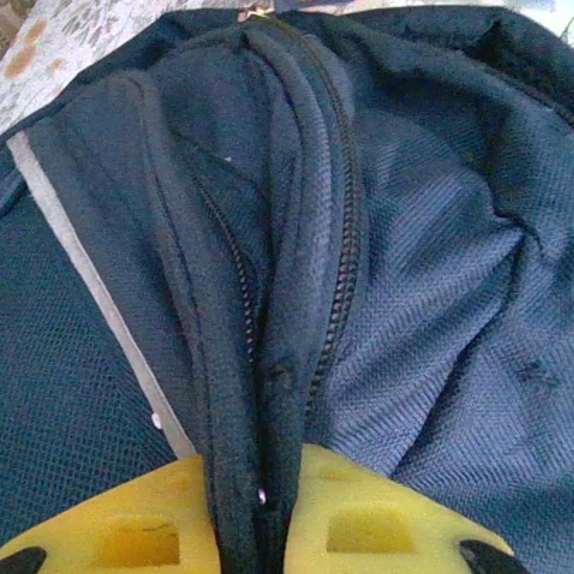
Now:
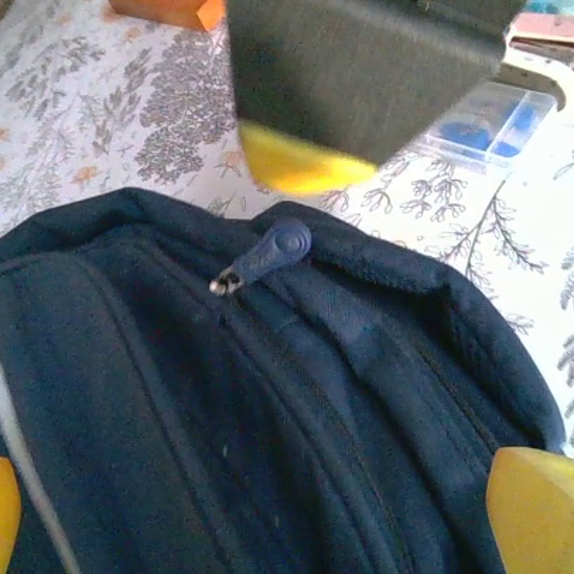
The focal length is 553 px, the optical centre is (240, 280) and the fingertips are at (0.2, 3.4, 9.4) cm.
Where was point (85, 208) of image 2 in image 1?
[126, 54]
